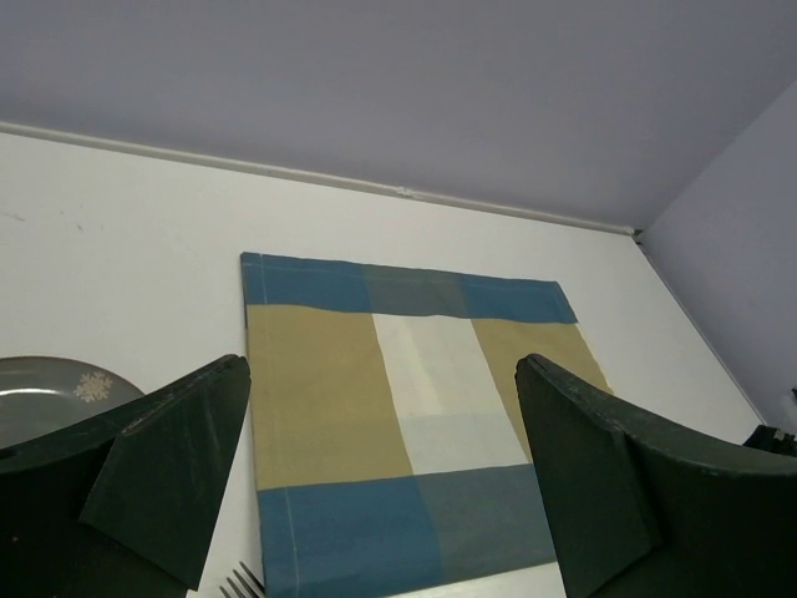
Query: I need to center on the plate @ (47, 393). Shift left or right?
Result: left
Query: Find the depth of the placemat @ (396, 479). Report lengths in inches. Just the number.
Result: 17.7
Query: How much farther forward along the gripper's axis is the plate than the fingertips? Report lengths in inches. Just the number.
Result: 4.0
